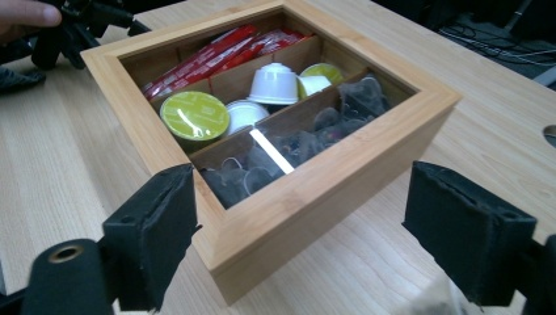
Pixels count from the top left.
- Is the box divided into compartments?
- Yes, it is.
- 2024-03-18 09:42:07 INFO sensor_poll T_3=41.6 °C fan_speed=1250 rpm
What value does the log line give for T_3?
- 41.6 °C
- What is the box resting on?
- It is resting on a light wood-patterned table.
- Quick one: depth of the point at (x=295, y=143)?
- ~23.0 centimeters
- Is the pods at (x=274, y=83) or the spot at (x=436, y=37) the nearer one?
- the pods at (x=274, y=83)
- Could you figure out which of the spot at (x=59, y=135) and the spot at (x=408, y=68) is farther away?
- the spot at (x=59, y=135)
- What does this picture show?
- A wooden box on a table holds red packets, white pods with yellow-green lids and small clear or dark items, with dark gripper jaws in the foreground.
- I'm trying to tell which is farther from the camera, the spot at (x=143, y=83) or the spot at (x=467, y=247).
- the spot at (x=143, y=83)
